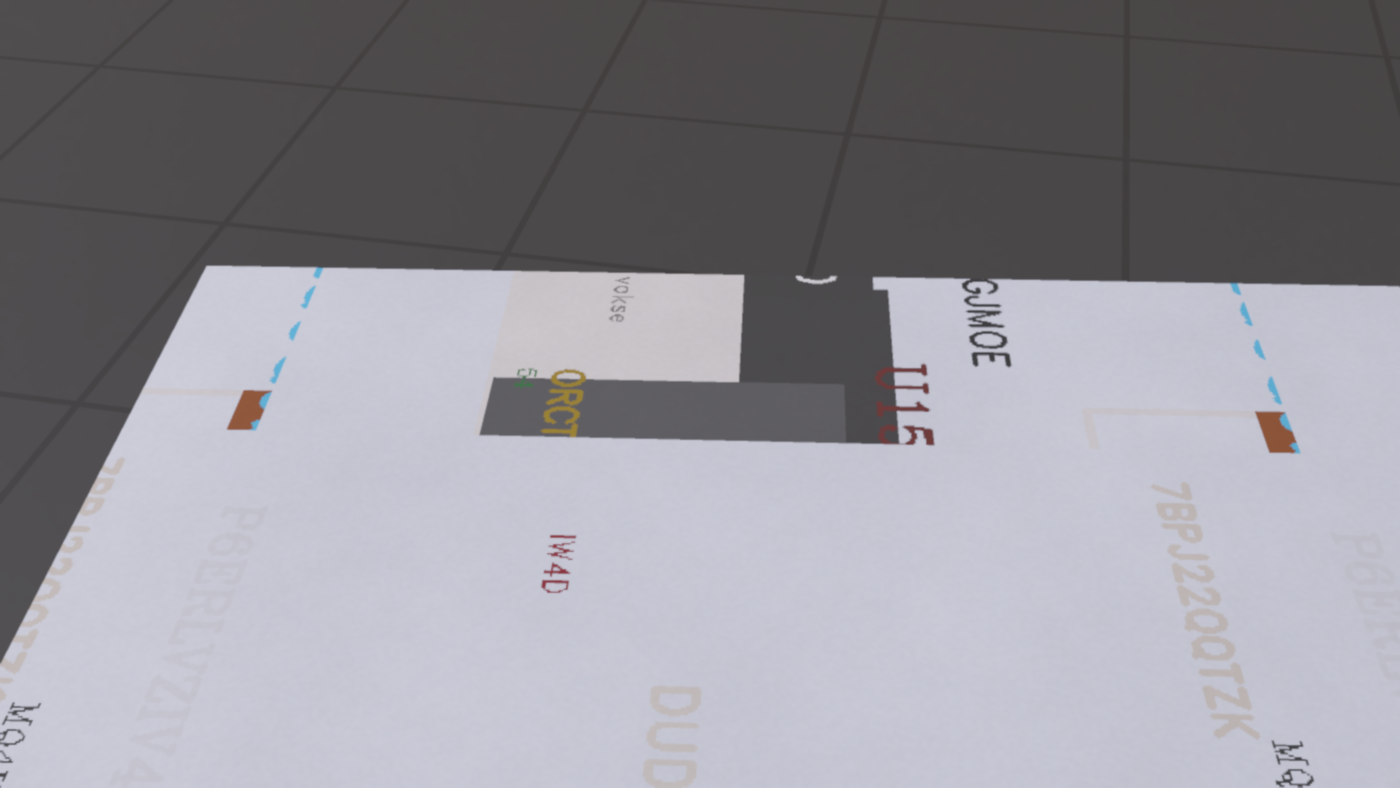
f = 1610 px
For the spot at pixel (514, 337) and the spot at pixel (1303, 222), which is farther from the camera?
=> the spot at pixel (1303, 222)
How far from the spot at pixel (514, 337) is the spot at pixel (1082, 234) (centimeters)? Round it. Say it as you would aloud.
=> eleven centimetres
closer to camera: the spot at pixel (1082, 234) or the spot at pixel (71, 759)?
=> the spot at pixel (71, 759)
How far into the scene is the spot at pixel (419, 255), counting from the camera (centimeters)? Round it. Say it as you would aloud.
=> twenty-eight centimetres
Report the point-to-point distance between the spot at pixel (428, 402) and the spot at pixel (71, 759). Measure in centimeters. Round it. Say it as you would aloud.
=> seven centimetres
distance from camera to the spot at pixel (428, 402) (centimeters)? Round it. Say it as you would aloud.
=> twenty-three centimetres
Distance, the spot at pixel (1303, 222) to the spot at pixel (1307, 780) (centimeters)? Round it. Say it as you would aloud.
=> fourteen centimetres
